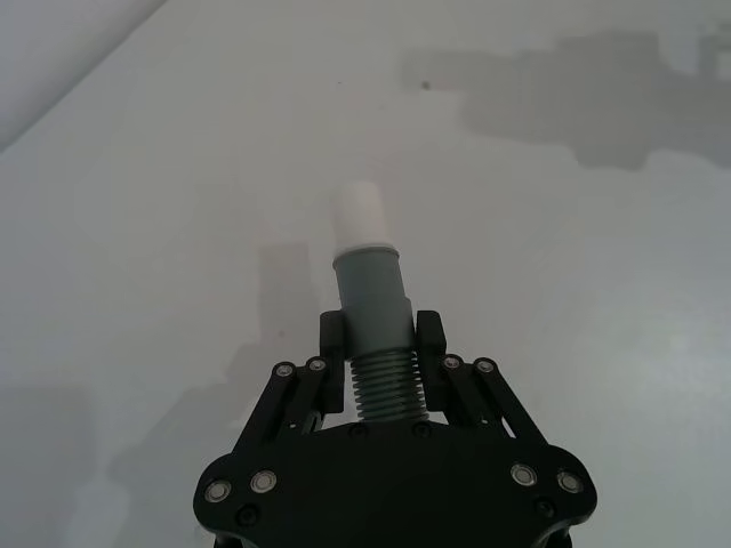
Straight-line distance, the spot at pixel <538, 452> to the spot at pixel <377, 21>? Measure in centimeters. 22.3 cm
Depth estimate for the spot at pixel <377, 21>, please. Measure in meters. 0.237 m
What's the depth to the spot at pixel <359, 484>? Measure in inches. 3.9 in
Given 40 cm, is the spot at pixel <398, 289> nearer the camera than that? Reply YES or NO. YES
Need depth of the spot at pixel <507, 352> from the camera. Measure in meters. 0.210 m
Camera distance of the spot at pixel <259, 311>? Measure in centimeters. 21.4 cm
